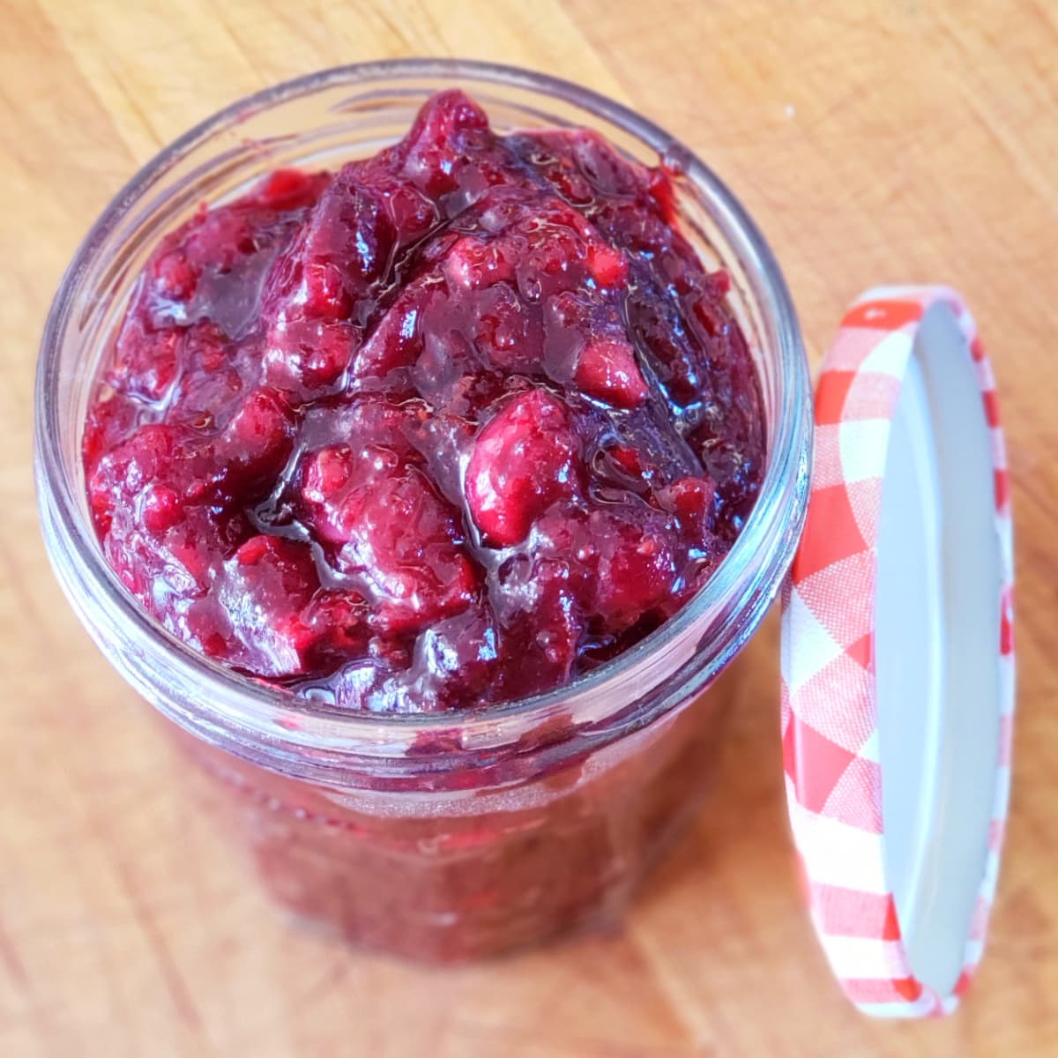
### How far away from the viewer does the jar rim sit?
Approx. 178 millimetres.

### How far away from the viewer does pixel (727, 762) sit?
Approx. 264 millimetres.

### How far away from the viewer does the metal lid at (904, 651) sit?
Approx. 231 millimetres.

